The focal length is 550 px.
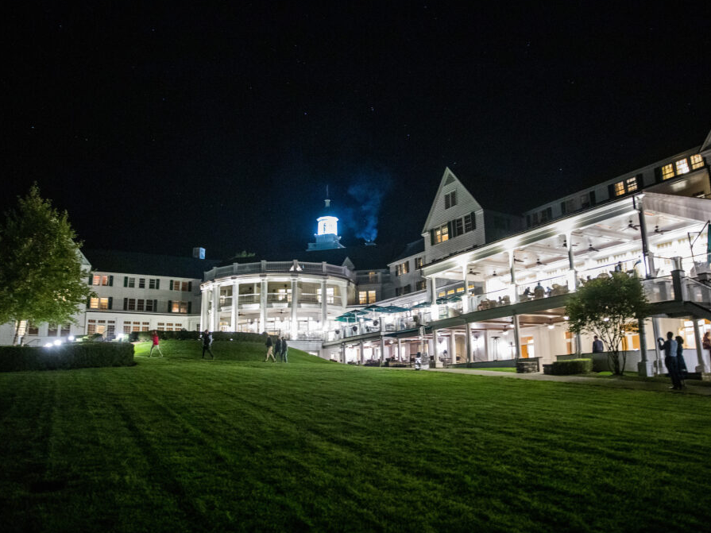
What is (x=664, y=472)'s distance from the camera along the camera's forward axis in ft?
21.0

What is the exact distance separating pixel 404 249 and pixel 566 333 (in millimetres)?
27888

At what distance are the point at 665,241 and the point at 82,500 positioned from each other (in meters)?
28.1

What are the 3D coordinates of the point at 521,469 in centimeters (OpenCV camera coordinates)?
(202, 247, 663)

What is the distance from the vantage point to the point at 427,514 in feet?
17.7

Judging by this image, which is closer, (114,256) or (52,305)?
(52,305)

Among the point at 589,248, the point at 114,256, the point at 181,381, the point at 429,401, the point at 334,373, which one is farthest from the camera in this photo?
the point at 114,256

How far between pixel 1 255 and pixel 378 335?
24964 mm

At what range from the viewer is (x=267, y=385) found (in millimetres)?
14632

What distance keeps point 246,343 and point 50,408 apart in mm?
29379

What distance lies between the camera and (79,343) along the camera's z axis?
77.8 ft

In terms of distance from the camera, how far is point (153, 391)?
1369 cm

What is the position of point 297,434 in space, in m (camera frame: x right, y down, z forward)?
(-0.91, 2.63, 8.61)

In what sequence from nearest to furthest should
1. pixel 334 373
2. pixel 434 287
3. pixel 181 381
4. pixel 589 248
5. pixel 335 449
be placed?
pixel 335 449 → pixel 181 381 → pixel 334 373 → pixel 589 248 → pixel 434 287

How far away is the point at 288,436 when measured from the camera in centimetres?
849

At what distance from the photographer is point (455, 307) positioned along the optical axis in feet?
109

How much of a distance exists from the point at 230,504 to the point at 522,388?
33.7 feet

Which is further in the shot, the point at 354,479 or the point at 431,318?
the point at 431,318

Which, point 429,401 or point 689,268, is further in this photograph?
point 689,268

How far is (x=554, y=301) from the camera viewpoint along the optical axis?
85.0ft

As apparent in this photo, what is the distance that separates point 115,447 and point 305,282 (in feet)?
174

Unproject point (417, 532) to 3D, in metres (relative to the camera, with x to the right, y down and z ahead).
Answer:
(0.57, 2.46, 5.05)

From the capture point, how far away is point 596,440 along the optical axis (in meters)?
7.87
